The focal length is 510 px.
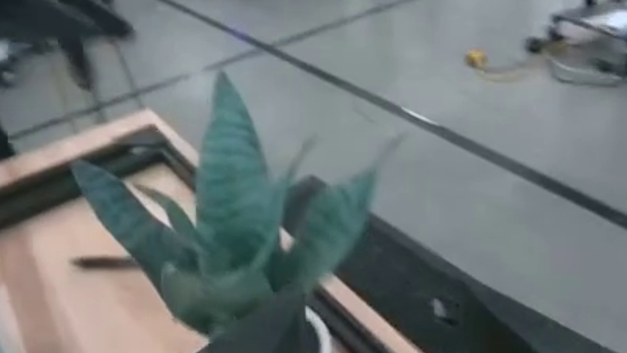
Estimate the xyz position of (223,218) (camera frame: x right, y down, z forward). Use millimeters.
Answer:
(-57, 28, 329)

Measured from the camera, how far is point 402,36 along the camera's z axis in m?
3.374

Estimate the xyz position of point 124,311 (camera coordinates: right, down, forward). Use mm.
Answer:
(-183, 131, 493)

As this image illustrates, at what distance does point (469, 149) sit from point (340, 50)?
1367 mm

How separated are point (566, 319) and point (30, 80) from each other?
3352 millimetres

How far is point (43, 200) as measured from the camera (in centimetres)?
65.1

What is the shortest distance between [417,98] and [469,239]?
109.9 centimetres

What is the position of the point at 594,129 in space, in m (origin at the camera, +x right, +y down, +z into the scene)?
(1.260, -0.210, 2.238)

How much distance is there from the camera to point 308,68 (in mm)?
3109

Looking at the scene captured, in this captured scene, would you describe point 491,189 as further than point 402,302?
Yes

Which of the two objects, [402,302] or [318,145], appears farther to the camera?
[318,145]

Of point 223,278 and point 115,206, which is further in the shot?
point 115,206

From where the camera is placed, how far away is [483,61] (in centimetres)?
292.7

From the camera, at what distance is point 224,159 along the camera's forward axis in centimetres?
33.0

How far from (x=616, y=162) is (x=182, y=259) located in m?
2.160

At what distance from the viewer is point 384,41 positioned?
3329mm

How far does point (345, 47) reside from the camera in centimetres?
332.3

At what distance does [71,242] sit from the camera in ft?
1.938

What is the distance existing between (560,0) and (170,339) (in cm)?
392.0

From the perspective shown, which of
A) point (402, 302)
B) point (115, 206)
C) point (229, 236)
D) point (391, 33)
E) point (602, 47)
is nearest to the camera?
point (115, 206)

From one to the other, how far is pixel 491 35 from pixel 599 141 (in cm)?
131.8

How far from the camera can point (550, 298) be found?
1494mm

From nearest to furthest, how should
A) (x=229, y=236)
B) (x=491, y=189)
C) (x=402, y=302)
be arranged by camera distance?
1. (x=229, y=236)
2. (x=402, y=302)
3. (x=491, y=189)
